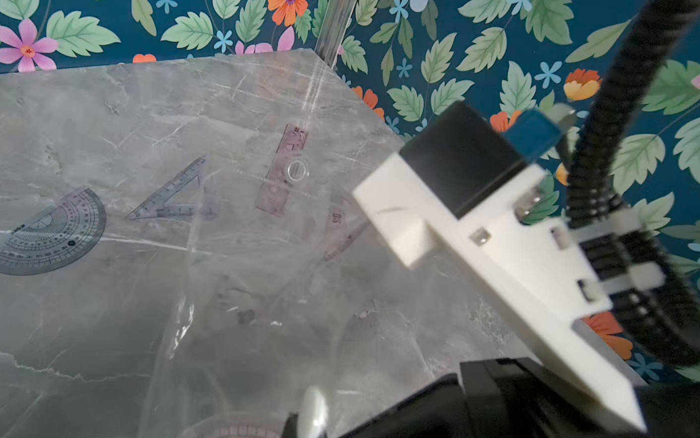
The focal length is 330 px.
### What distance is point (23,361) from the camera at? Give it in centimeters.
19.4 cm

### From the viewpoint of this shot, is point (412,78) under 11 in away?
no

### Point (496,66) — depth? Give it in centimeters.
51.6 cm

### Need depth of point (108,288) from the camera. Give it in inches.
9.6 in

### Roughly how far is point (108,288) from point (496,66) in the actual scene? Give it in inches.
21.4 in

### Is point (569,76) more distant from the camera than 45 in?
no

